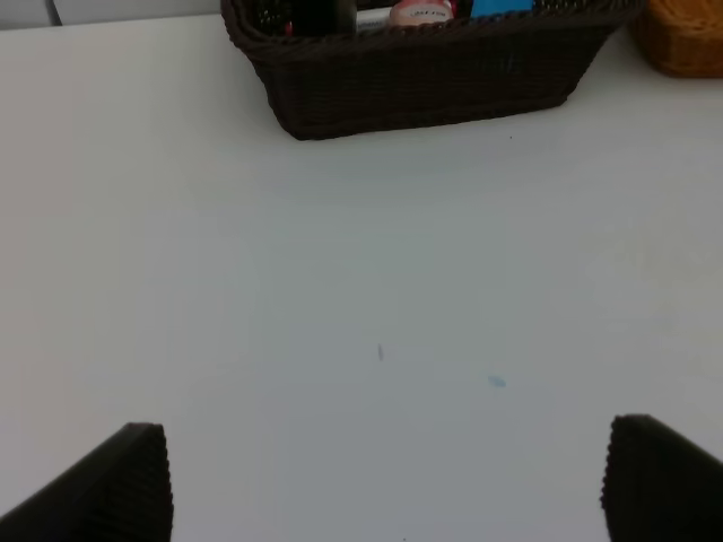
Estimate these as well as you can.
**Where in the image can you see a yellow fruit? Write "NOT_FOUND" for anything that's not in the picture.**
NOT_FOUND

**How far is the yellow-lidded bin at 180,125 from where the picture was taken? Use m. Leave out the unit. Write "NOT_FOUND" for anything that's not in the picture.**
NOT_FOUND

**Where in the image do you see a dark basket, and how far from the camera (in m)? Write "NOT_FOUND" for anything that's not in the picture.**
430,72, 0.480 m

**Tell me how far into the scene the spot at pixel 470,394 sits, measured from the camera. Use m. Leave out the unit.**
0.392

